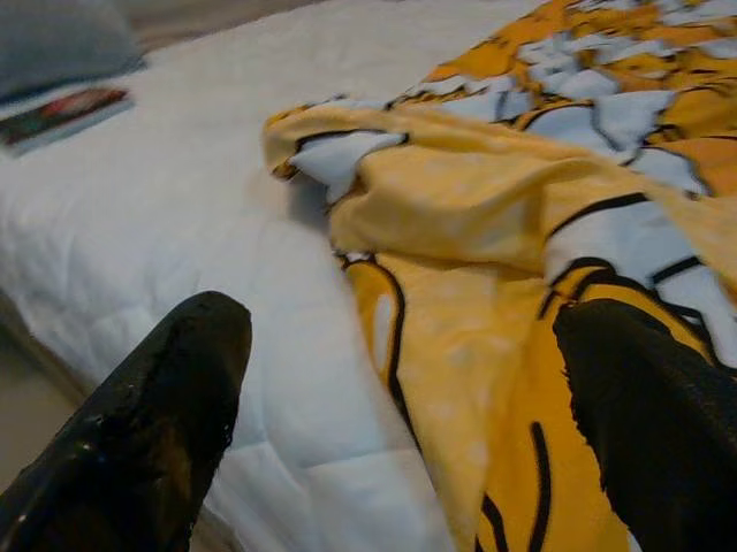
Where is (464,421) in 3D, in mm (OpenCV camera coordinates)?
(47, 74, 227)

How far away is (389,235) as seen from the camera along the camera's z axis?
319mm

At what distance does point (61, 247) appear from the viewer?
488 mm

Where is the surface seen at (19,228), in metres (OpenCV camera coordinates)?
(-0.410, -0.050, 0.541)

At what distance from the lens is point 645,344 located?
0.251 feet

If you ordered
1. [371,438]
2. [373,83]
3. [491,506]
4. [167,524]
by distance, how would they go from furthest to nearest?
[373,83], [371,438], [491,506], [167,524]

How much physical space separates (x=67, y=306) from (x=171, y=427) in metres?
0.479

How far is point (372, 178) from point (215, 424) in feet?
0.845

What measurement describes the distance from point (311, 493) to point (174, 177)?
404mm

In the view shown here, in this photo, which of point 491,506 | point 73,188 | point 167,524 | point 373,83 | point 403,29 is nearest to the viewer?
point 167,524

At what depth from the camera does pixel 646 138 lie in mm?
452

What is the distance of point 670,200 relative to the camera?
29.7 cm

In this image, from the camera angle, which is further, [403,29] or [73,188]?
[403,29]

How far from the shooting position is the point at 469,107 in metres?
0.501

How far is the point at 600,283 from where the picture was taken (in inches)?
8.57

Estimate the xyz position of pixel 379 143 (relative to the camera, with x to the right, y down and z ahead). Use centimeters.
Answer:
(0.8, -9.2, 33.5)

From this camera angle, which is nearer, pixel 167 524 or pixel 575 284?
pixel 167 524

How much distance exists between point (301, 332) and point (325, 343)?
0.074 ft

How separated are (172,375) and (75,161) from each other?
2.206 ft

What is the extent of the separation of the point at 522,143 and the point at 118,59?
35.45 inches

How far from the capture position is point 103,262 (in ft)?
1.474

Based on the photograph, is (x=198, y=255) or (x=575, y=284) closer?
(x=575, y=284)

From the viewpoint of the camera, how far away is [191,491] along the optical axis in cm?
7.1
